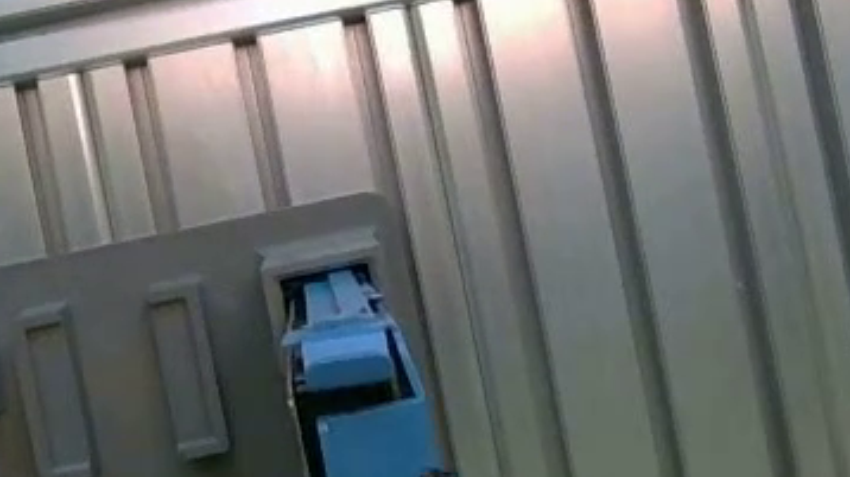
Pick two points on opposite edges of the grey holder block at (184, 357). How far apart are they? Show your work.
Real size ≈ 5.8 cm
Edges: (171, 283), (202, 455)
Size in the image = √((202 − 171)² + (455 − 283)²) = 175 px
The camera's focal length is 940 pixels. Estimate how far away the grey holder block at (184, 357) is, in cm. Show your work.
Distance from the camera = focal length × real size ÷ size in the image = 940 × 5.8 ÷ 175 = 31.2 cm
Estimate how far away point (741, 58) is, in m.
0.335
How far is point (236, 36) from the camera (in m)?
0.337
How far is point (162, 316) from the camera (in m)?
0.317
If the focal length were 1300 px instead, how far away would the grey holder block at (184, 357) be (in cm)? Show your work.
Distance from the camera = focal length × real size ÷ size in the image = 1300 × 5.8 ÷ 175 = 43.1 cm
